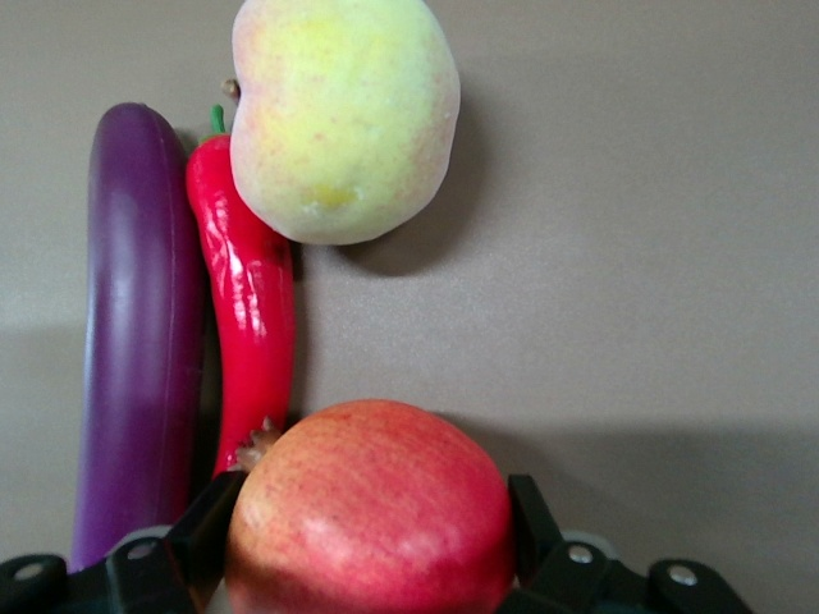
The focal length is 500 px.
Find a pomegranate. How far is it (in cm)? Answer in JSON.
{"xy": [374, 511], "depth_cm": 11.2}
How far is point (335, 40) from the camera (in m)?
0.12
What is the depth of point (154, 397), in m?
0.17
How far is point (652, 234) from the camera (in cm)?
16.9
